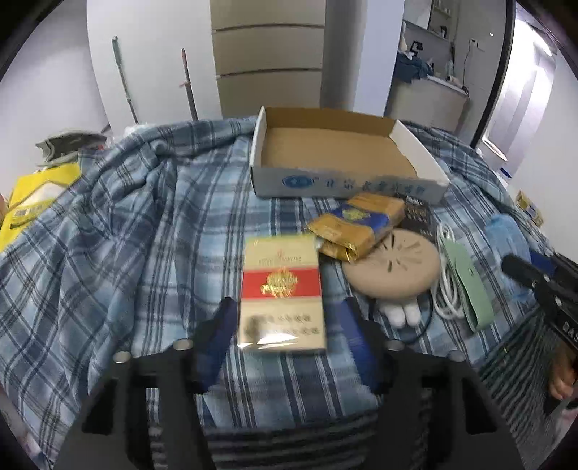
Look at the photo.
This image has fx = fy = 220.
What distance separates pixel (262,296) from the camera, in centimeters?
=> 14.4 centimeters.
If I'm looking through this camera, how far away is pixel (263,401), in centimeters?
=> 12.2 centimeters.
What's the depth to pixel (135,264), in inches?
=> 6.4 inches.
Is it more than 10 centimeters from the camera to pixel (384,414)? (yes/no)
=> No.
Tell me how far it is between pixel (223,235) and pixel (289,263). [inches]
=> 3.3 inches.
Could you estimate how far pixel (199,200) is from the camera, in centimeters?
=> 23.3 centimeters.
